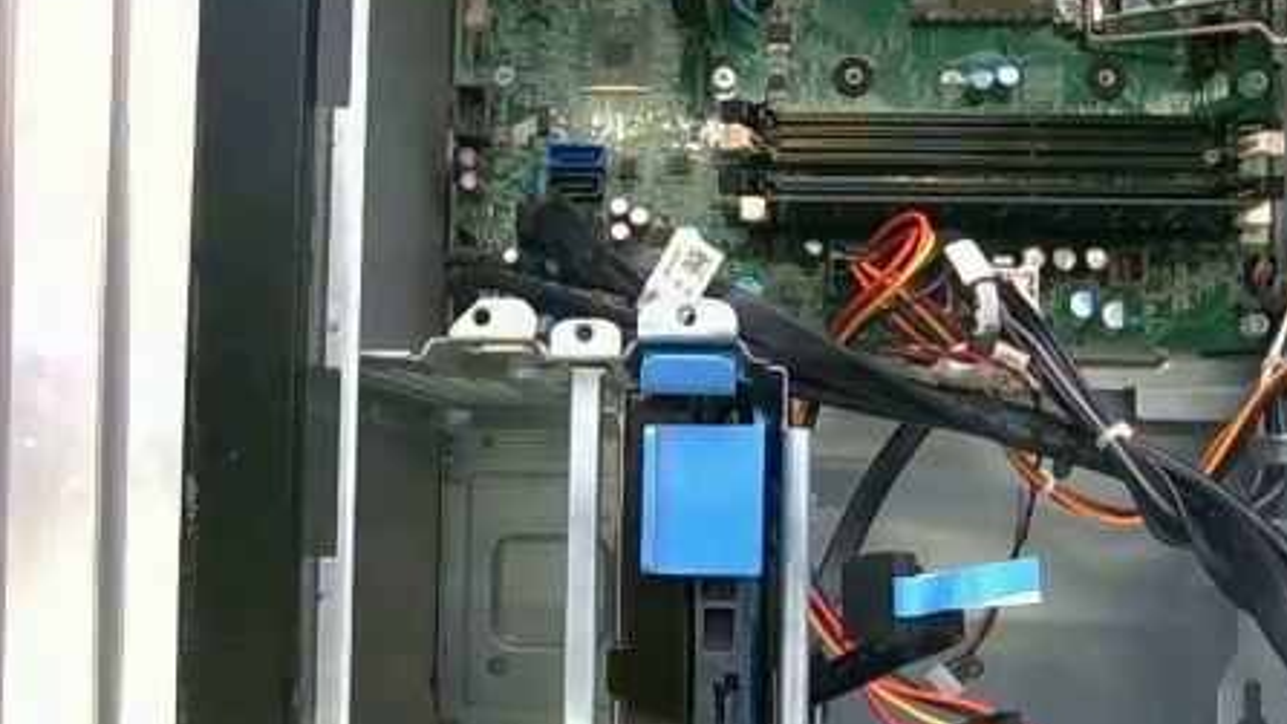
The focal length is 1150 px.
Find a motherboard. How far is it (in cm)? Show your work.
Position in the image: (976, 18)
Opposite edges: (456, 22), (1272, 45)
Size in pixels = √((1272 − 456)² + (45 − 22)²) = 816 px
Actual size ≈ 24.4 cm
Depth = focal length × actual size ÷ size in pixels = 1150 × 24.4 ÷ 816 = 34.4 cm
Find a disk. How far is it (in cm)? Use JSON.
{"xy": [702, 497], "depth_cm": 20.0}
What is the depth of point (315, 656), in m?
0.192
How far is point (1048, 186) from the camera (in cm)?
32.9
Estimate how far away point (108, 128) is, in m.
0.372
